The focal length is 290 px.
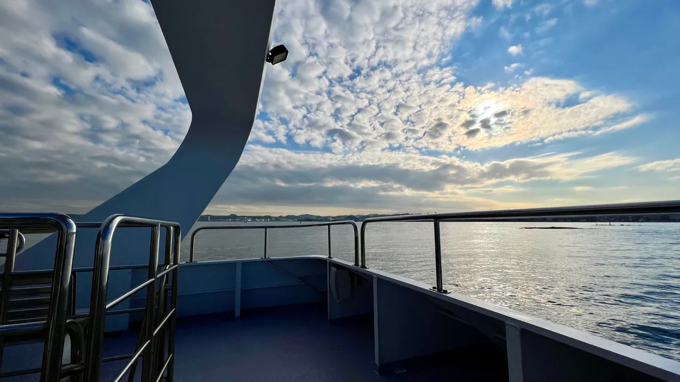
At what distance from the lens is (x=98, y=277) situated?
28.6 inches

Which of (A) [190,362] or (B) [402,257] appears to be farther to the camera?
(B) [402,257]

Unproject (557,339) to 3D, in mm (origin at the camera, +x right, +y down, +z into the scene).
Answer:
(745, 509, 988)

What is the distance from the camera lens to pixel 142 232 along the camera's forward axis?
9.14ft

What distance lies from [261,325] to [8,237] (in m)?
2.22

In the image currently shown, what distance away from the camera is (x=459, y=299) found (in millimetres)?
1462

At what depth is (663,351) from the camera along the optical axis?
4359mm

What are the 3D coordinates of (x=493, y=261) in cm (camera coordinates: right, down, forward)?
(677, 309, 1269)

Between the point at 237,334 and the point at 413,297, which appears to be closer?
the point at 413,297

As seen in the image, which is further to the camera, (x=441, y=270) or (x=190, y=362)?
(x=190, y=362)

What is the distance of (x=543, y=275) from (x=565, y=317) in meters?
4.75

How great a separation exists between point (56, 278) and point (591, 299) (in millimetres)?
9764

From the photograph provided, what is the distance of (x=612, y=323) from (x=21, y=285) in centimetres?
822

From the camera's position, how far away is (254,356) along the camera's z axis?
86.5 inches

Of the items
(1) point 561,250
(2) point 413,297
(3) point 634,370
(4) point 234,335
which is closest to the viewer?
(3) point 634,370

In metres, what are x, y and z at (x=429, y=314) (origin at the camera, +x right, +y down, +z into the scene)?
(0.64, 0.88, 2.05)

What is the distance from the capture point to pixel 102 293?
735 millimetres

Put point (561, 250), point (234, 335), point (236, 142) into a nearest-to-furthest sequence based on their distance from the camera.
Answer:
point (234, 335), point (236, 142), point (561, 250)

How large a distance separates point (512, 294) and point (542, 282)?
7.67 feet

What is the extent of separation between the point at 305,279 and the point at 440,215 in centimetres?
239

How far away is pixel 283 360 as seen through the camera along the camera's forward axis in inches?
83.5

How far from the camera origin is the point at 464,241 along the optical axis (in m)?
22.0

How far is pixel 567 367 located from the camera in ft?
3.66
